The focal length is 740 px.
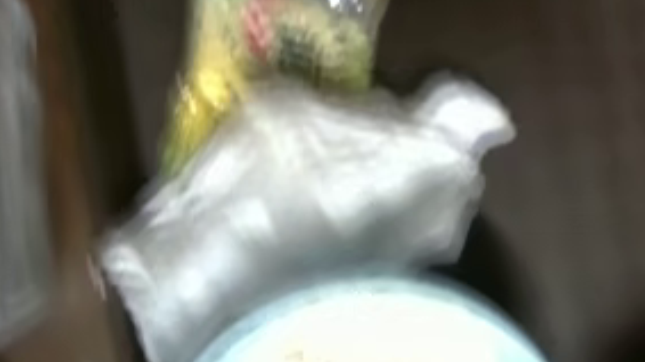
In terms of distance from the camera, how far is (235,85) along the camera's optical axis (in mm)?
236

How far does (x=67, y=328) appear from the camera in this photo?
0.253 metres

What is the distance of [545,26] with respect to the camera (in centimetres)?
24.0

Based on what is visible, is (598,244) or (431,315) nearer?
(431,315)

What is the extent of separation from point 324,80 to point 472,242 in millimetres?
72

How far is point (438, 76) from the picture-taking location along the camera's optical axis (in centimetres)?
24.2

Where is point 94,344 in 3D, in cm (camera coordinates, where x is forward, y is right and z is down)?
(25.2, -7.0, 5.2)

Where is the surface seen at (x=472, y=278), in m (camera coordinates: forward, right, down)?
(0.245, 0.051, 0.033)

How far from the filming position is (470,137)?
232mm

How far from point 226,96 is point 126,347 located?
0.087 metres

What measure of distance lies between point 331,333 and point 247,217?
4.6 cm

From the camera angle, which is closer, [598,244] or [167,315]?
[167,315]

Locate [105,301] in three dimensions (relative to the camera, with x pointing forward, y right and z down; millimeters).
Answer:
(251, -67, 38)

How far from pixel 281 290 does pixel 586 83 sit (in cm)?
12.1

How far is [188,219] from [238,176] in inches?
0.76

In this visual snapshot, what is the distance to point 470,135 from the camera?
0.231 metres

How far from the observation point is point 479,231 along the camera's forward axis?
24.4cm

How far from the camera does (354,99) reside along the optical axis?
0.764 ft

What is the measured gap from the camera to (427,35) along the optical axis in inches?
9.53

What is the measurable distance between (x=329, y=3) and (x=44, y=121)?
0.315ft

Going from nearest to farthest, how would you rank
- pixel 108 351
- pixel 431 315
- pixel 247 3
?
pixel 431 315, pixel 247 3, pixel 108 351

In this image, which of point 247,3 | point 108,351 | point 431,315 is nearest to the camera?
point 431,315

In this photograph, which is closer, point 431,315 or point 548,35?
point 431,315
